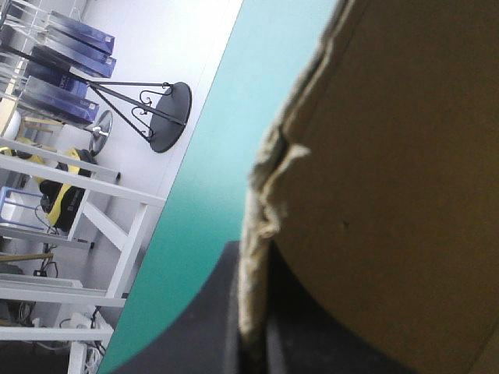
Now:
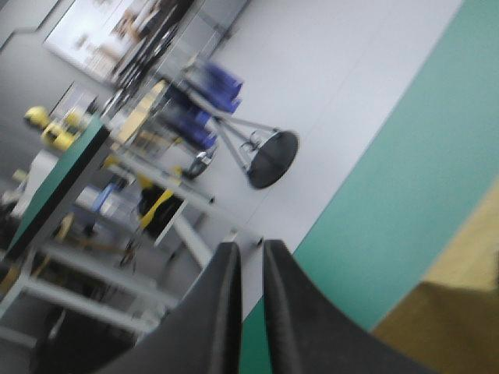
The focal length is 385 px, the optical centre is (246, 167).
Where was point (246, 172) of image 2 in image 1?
[146, 137]
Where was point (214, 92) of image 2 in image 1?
[80, 57]
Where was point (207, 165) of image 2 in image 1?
[107, 136]
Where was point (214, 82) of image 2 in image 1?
[78, 46]
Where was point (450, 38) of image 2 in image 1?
out of view
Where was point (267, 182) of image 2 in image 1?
[169, 143]
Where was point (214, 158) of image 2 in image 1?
[112, 128]
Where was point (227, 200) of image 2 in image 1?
[134, 171]
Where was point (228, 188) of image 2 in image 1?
[134, 158]
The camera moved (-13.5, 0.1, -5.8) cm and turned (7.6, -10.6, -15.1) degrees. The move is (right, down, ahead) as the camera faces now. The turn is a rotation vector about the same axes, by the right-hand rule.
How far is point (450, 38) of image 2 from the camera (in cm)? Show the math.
In image 1: out of view, so can't triangulate
Estimated depth: about 65.3 cm
